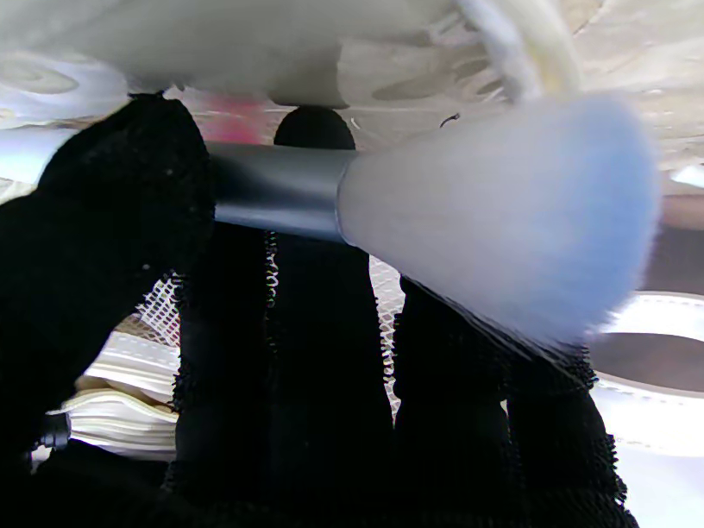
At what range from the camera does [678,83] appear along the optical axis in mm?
106

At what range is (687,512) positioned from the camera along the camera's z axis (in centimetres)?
41.2

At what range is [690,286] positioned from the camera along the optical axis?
0.43 m

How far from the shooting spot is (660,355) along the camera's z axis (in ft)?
1.41

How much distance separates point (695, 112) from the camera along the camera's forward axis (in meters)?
0.12

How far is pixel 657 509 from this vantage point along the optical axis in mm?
419

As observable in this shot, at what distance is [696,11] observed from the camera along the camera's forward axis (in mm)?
75
